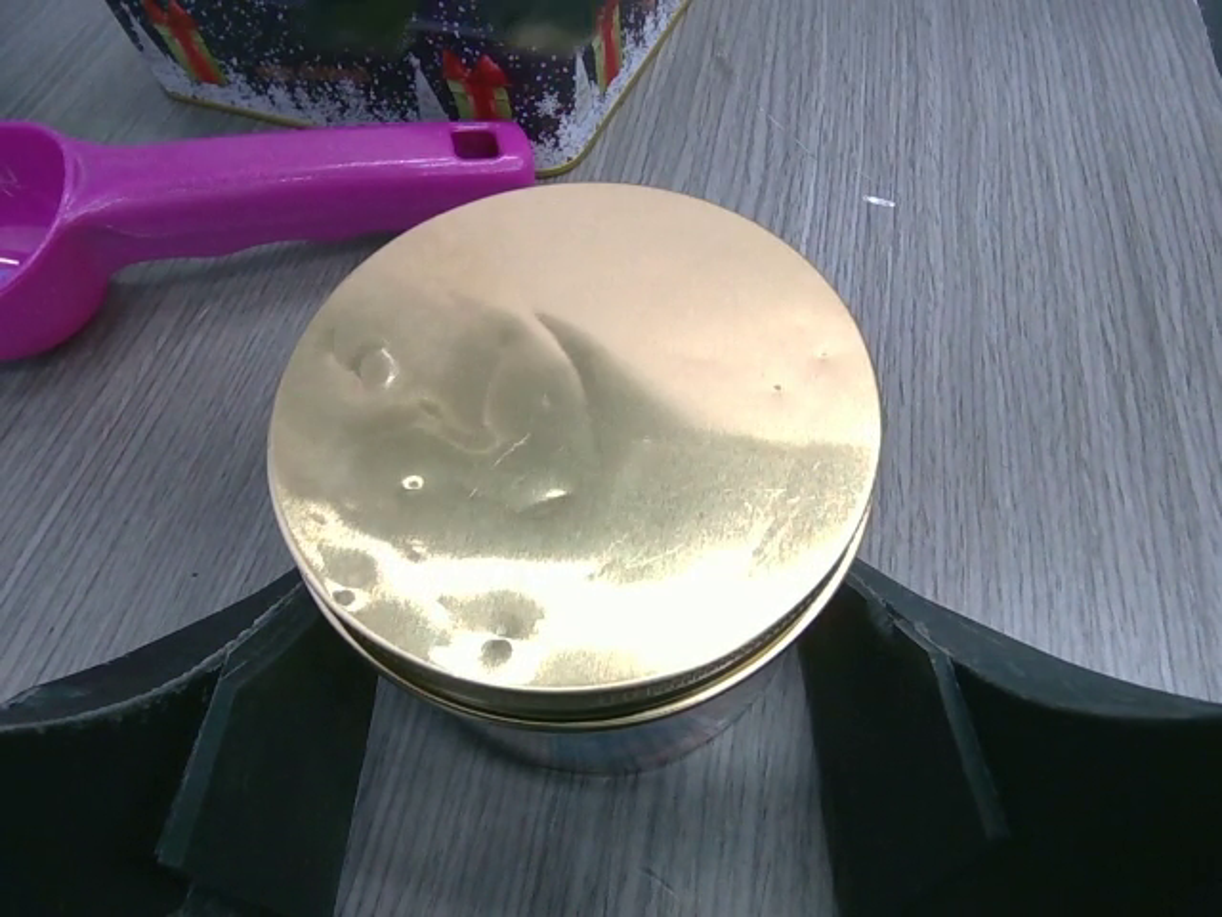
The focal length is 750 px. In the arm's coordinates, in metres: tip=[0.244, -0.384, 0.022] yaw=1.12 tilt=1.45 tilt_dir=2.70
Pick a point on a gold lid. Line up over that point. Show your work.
Gold lid: pixel (575, 430)
Spot straight below the gripper: (595, 554)
Error right in the picture ≈ 0.004 m
Error up in the picture ≈ -0.011 m, after correcting for the viewing angle (in raw pixels, the point is above the landing spot)
Picture right, in the arm's axes = (cos(yaw), sin(yaw)) = (cos(1.12), sin(1.12)) = (0.436, 0.900)
Picture up, in the arm's axes = (-sin(yaw), cos(yaw)) = (-0.900, 0.436)
Move = error right × picture right + error up × picture up = 0.004 × (0.436, 0.900) + (-0.011) × (-0.900, 0.436) = (0.012, -0.001) m
Goal = tip + move = (0.244, -0.384) + (0.012, -0.001) = (0.256, -0.385) m
Distance to move = √(0.012² + (-0.001)²) = 0.012 m
Lined up already (within 0.02 m)? 0.012 < 0.02, so yes
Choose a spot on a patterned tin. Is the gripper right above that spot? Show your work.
Patterned tin: pixel (384, 65)
Spot straight below the gripper: (595, 554)
Error right in the picture ≈ -0.057 m
Error up in the picture ≈ 0.143 m
Picture right, in the arm's axes = (cos(yaw), sin(yaw)) = (cos(1.12), sin(1.12)) = (0.436, 0.900)
Picture up, in the arm's axes = (-sin(yaw), cos(yaw)) = (-0.900, 0.436)
Move = error right × picture right + error up × picture up = -0.057 × (0.436, 0.900) + 0.143 × (-0.900, 0.436) = (-0.154, 0.011) m
Goal = tip + move = (0.244, -0.384) + (-0.154, 0.011) = (0.090, -0.373) m
Distance to move = √((-0.154)² + 0.011²) = 0.154 m
Lined up (within 0.02 m)? 0.154 ≥ 0.02, so no
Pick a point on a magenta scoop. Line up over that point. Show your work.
Magenta scoop: pixel (231, 191)
Spot straight below the gripper: (595, 554)
Error right in the picture ≈ -0.087 m
Error up in the picture ≈ 0.090 m
Picture right, in the arm's axes = (cos(yaw), sin(yaw)) = (cos(1.12), sin(1.12)) = (0.436, 0.900)
Picture up, in the arm's axes = (-sin(yaw), cos(yaw)) = (-0.900, 0.436)
Move = error right × picture right + error up × picture up = -0.087 × (0.436, 0.900) + 0.090 × (-0.900, 0.436) = (-0.119, -0.039) m
Goal = tip + move = (0.244, -0.384) + (-0.119, -0.039) = (0.125, -0.423) m
Distance to move = √((-0.119)² + (-0.039)²) = 0.125 m
Lined up already (within 0.02 m)? 0.125 ≥ 0.02, so no
